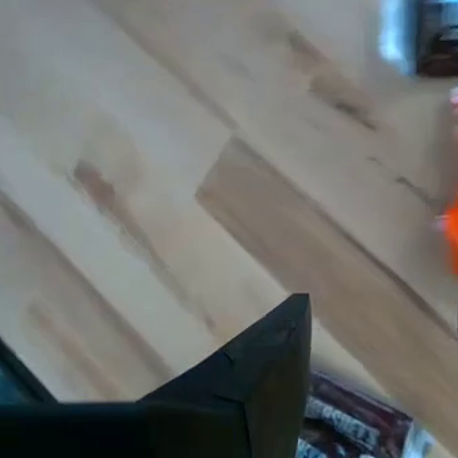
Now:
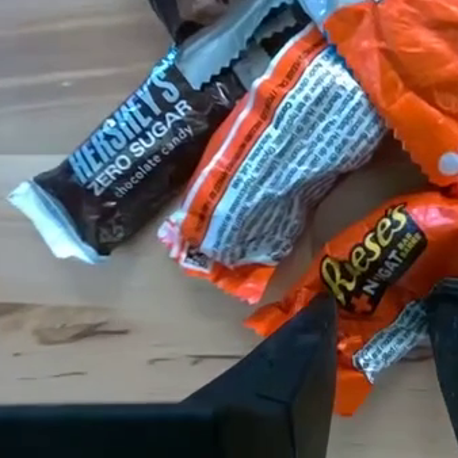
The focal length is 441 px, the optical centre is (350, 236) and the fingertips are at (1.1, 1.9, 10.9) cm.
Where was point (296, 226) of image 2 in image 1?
out of view
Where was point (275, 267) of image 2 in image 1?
out of view
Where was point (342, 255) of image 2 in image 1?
out of view
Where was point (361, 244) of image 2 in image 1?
out of view
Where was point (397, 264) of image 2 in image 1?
out of view
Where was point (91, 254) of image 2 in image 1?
[407, 69]
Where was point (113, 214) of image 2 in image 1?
[443, 57]
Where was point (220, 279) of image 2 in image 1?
out of view
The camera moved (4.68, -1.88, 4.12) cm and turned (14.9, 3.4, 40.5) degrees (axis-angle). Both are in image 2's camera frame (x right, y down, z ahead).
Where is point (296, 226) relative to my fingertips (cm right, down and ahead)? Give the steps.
In image 1: out of view, so can't triangulate
Depth ≈ 9.8 cm
Right of the camera = (x - centre x) · depth / focal length = (296 - 350) · 9.8 / 441 = -1.2 cm
Down from the camera = (y - centre y) · depth / focal length = (226 - 236) · 9.8 / 441 = -0.2 cm
From the fingertips = (right, down, depth) - fingertips = (-1.2, -0.2, 9.8) - (1.1, 1.9, 10.9) = (-2.3, -2.1, -1.1) cm
Between the fingers? no
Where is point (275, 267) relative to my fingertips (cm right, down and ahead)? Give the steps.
In image 1: out of view, so can't triangulate
Depth ≈ 10.4 cm
Right of the camera = (x - centre x) · depth / focal length = (275 - 350) · 10.4 / 441 = -1.8 cm
Down from the camera = (y - centre y) · depth / focal length = (267 - 236) · 10.4 / 441 = 0.7 cm
From the fingertips = (right, down, depth) - fingertips = (-1.8, 0.7, 10.4) - (1.1, 1.9, 10.9) = (-2.9, -1.2, -0.5) cm
Between the fingers? maybe
